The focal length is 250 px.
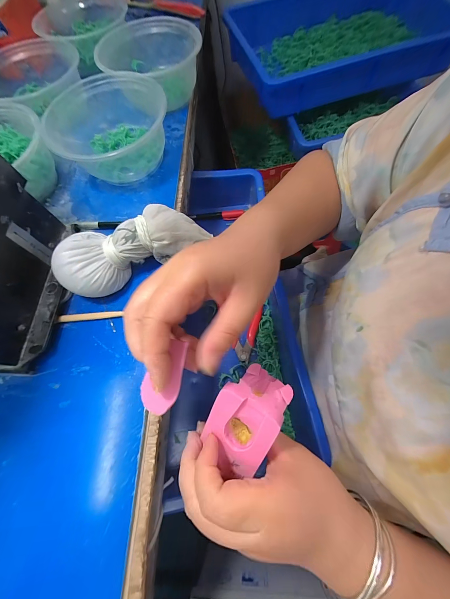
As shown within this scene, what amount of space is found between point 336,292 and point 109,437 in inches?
11.45

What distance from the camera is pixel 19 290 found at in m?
0.229

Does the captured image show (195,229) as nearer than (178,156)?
Yes

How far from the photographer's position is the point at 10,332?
22.3cm

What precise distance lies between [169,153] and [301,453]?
360 mm

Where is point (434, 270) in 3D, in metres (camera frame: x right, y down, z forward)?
(0.147, -0.021, 0.164)

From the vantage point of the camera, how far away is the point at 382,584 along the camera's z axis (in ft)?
0.517

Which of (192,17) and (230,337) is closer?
(230,337)

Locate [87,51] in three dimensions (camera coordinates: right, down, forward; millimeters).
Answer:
(-197, -362, 358)

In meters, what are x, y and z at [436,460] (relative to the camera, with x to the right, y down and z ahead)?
(0.140, 0.105, 0.160)

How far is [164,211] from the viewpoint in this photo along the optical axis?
0.775ft

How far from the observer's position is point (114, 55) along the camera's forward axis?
0.333 metres

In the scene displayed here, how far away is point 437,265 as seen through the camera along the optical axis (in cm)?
16.2

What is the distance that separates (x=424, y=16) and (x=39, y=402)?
959mm

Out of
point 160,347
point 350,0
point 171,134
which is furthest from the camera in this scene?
point 350,0

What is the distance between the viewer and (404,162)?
19.4 cm

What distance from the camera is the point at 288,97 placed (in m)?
0.443

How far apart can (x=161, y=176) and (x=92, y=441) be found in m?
0.292

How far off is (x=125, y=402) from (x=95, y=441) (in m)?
0.037

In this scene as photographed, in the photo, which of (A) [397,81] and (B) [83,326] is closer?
(B) [83,326]

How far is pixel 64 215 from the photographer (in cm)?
30.4

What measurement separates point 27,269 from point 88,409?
13.7cm

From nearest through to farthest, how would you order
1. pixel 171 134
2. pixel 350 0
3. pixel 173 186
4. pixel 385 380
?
pixel 385 380
pixel 173 186
pixel 171 134
pixel 350 0
